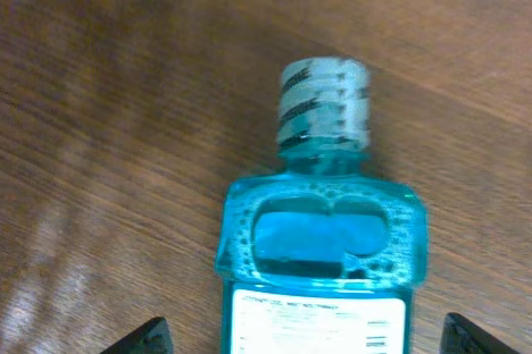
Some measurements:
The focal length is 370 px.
Question: What's the straight-line gap from fingertip to the small blue Listerine bottle?
Answer: 1.0 inches

